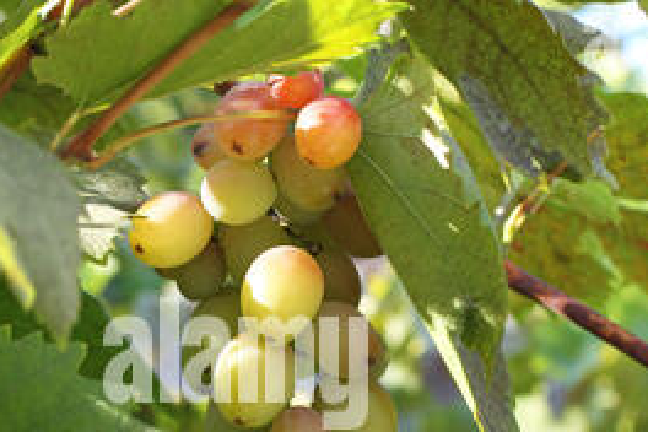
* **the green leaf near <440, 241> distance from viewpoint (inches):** 19.7
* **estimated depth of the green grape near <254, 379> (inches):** 20.2
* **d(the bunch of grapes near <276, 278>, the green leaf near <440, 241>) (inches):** 1.8
